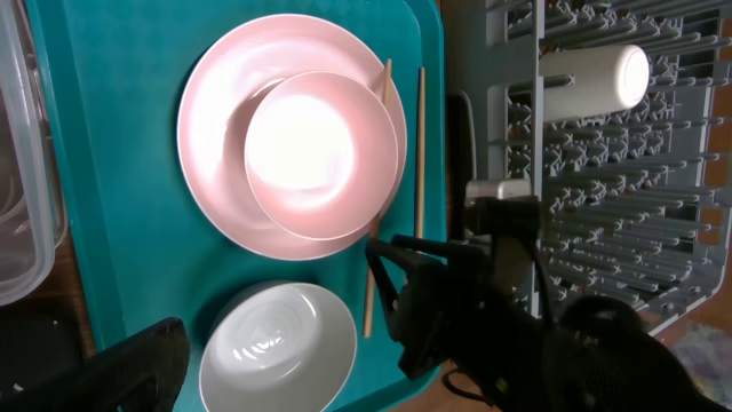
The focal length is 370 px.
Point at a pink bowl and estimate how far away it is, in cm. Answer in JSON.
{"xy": [321, 160], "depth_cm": 31.2}
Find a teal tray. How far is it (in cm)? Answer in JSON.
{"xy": [120, 47], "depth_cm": 23.7}
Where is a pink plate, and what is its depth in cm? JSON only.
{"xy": [280, 46], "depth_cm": 28.0}
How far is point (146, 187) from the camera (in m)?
0.254
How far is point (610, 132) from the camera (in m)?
0.530
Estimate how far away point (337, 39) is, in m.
0.294
